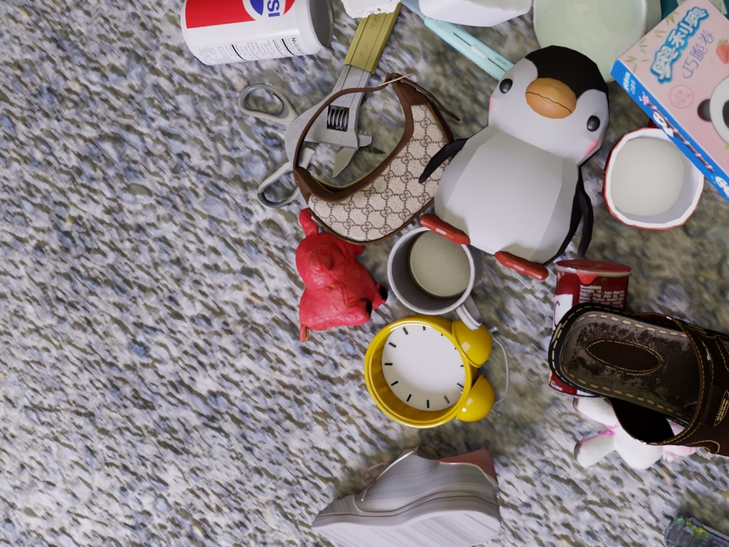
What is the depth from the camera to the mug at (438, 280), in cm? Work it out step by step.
Edges: (403, 234), (478, 327)
Physical size across the line of sight ~ 11.7 cm
Size in pixels = sqrt((478 - 403)**2 + (327 - 234)**2) = 119 px
Focal length ~ 700 px
Depth = focal length * physical size / size in pixels = 700 * 11.7 / 119 = 68.8 cm
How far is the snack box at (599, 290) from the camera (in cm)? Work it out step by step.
Edges: (593, 259), (586, 396)
Physical size across the line of sight ~ 13.1 cm
Size in pixels = sqrt((593 - 586)**2 + (396 - 259)**2) = 137 px
Depth = focal length * physical size / size in pixels = 700 * 13.1 / 137 = 66.9 cm
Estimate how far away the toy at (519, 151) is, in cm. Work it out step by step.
Edges: (538, 48), (538, 280)
Physical size across the line of sight ~ 20.5 cm
Size in pixels = 280 - 48 = 232 px
Depth = focal length * physical size / size in pixels = 700 * 20.5 / 232 = 61.9 cm
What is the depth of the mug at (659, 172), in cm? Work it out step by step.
Edges: (653, 126), (653, 230)
Physical size across the line of sight ~ 9.1 cm
Size in pixels = 230 - 126 = 104 px
Depth = focal length * physical size / size in pixels = 700 * 9.1 / 104 = 61.2 cm
